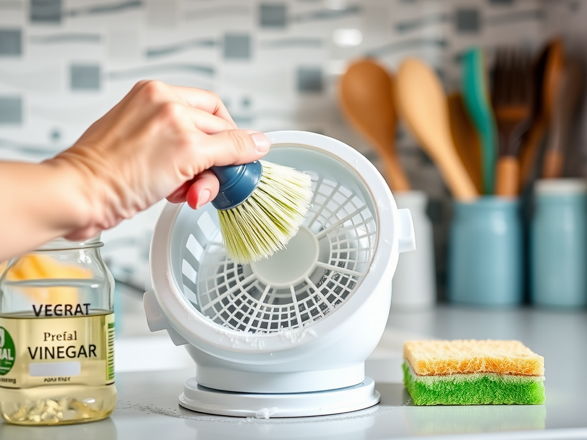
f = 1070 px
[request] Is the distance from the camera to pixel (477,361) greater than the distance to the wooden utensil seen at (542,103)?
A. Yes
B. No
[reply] B.
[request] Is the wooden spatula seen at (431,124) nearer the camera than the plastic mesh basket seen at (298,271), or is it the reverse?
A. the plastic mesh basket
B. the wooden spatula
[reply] A.
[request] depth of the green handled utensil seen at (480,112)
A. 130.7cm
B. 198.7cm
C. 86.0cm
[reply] A.
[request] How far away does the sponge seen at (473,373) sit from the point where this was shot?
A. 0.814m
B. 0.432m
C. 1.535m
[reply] A.
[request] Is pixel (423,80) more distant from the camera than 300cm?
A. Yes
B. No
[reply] B.
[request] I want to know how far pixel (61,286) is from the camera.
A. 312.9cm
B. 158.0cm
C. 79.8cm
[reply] C.
